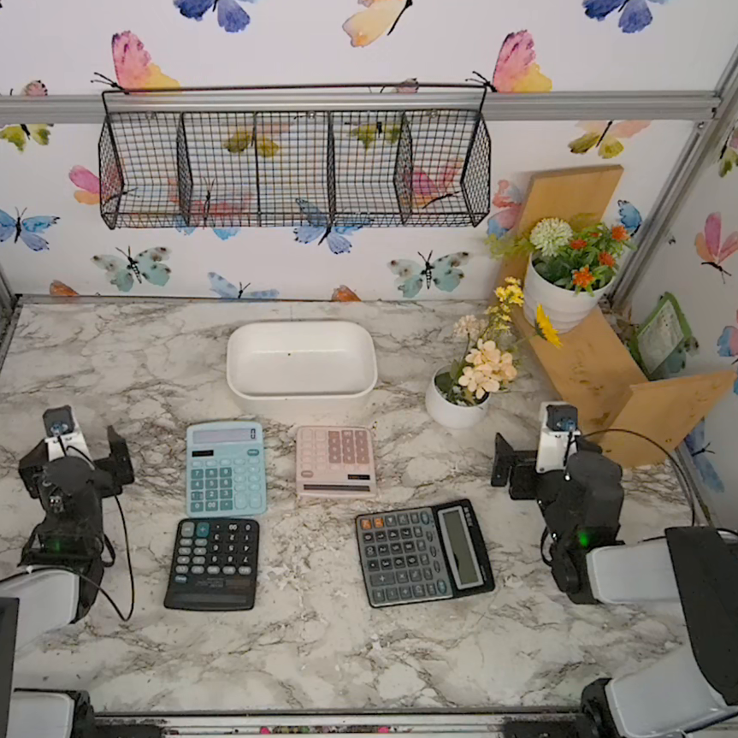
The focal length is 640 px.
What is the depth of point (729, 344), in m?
0.979
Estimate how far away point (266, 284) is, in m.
1.245
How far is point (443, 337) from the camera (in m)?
1.183
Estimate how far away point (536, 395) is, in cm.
109.7
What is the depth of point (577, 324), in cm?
107.1
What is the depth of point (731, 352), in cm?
97.1
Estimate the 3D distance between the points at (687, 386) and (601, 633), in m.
0.344
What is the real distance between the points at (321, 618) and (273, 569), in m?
0.093
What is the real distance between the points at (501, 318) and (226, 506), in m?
0.487
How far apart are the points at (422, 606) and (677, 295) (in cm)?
71.0
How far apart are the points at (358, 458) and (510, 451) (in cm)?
23.3
